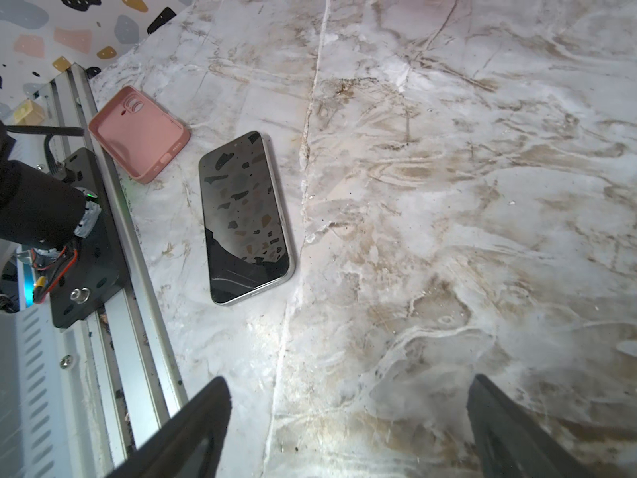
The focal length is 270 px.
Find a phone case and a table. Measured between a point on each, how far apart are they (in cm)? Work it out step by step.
Phone case: at (139, 132), depth ≈ 31.6 cm
Table: at (469, 206), depth ≈ 19.7 cm
Offset across the image ≈ 35.0 cm
Depth offset = 31.6 - 19.7 = 11.9 cm
Straight-line distance = sqrt(offset across the image^2 + depth offset^2) = sqrt(35.0^2 + 11.9^2) = 37.0 cm
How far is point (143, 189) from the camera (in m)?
0.28
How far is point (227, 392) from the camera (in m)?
0.09
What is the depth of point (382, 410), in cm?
16.4
